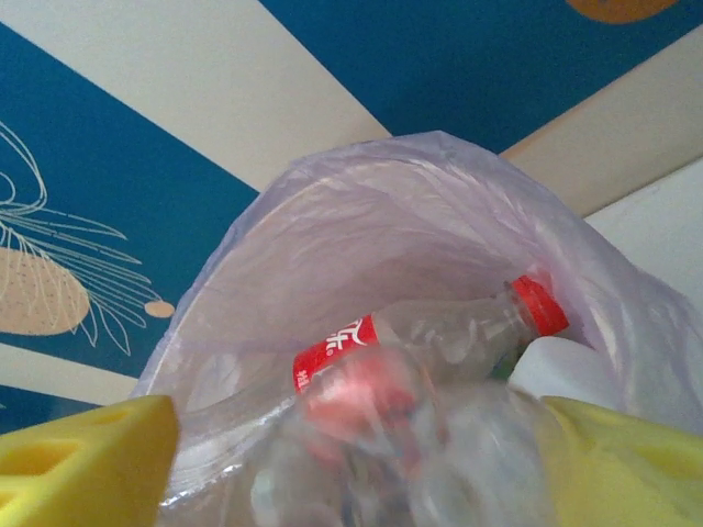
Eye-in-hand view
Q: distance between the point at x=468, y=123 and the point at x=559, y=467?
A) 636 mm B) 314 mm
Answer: B)
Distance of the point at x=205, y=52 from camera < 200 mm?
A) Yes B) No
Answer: B)
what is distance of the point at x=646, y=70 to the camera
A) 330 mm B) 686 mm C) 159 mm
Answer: A)
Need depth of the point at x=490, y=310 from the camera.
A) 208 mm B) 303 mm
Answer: A)
